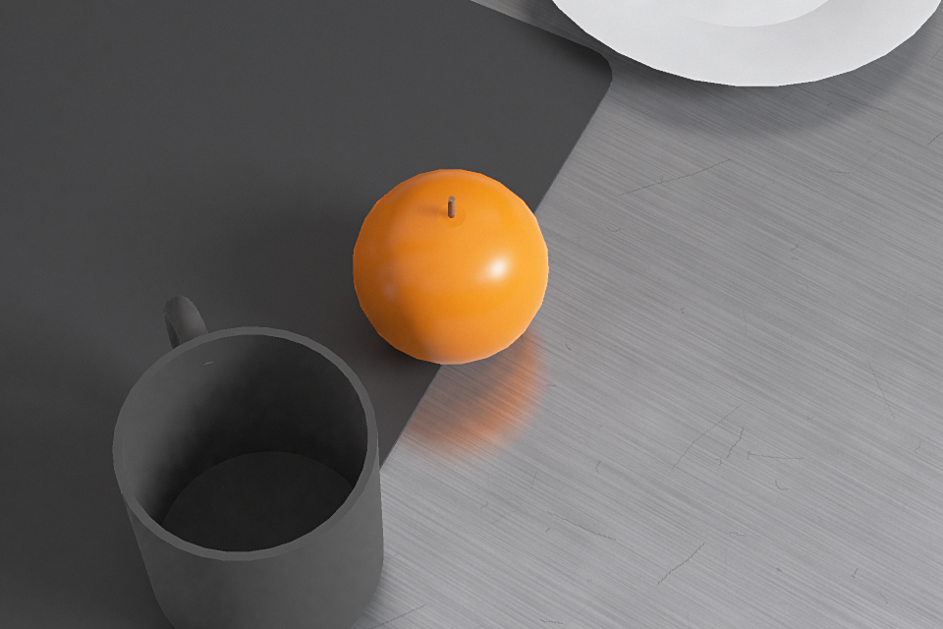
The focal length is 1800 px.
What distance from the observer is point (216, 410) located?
62.7 centimetres

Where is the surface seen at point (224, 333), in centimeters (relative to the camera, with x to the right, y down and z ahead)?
(-8.1, 0.6, 59.1)

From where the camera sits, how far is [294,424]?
641 millimetres

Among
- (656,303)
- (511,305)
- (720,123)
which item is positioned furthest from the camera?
(720,123)

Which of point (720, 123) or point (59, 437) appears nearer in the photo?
point (59, 437)

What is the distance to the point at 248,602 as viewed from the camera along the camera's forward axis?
0.58 meters

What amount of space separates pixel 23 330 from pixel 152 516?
108mm

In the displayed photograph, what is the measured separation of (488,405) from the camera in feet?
2.23

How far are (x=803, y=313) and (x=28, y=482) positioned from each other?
30.1 centimetres

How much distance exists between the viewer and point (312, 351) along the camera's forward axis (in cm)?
58.9

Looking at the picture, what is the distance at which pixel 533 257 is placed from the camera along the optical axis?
25.63 inches

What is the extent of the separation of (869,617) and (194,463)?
0.810 ft

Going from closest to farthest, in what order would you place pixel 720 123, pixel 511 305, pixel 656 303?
pixel 511 305 → pixel 656 303 → pixel 720 123

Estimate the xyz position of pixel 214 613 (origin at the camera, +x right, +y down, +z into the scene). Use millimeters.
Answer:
(-84, 98, 588)

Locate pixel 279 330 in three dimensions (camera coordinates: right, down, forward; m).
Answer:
(-0.063, 0.005, 0.592)

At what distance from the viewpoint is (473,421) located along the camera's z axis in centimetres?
67.7

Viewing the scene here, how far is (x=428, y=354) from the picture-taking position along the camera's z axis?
0.66 meters

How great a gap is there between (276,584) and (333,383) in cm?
7.1

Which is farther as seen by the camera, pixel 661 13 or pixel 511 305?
pixel 661 13

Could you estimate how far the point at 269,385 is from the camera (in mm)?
620

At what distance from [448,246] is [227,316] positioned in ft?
0.35

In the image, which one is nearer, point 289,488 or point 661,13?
point 289,488
